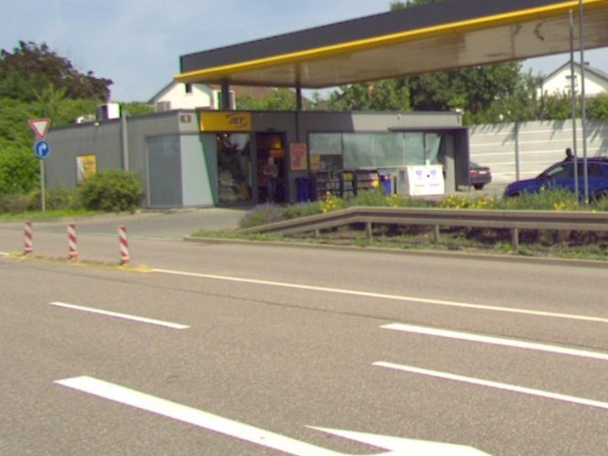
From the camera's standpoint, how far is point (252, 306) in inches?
452

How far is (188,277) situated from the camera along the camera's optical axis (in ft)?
50.7

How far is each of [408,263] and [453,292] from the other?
4.54 meters

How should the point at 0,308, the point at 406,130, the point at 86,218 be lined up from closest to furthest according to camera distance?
the point at 0,308 < the point at 86,218 < the point at 406,130

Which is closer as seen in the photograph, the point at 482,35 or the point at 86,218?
the point at 482,35

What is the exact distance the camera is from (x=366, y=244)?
18.3 metres

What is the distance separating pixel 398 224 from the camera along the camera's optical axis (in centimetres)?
1786

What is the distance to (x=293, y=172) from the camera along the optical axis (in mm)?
35524

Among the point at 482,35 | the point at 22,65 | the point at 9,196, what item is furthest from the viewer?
the point at 22,65

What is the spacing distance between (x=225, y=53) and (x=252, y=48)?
1.58 metres

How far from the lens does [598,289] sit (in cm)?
1143

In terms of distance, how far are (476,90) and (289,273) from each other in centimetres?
4537

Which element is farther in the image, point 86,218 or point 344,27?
point 86,218

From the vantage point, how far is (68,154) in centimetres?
4012

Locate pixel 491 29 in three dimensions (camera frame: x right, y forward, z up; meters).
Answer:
(4.61, 22.03, 4.79)

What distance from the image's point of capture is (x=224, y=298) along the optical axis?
12.3 m

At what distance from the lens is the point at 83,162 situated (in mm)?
39289

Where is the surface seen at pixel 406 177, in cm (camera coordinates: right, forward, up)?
(421, 3731, 198)

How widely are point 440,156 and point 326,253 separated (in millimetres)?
21818

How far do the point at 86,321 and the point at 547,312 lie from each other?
502 cm

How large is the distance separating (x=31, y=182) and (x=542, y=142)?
76.5 ft

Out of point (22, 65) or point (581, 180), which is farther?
point (22, 65)

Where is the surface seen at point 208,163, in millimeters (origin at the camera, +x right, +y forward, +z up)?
(-3216, 33827, 2266)
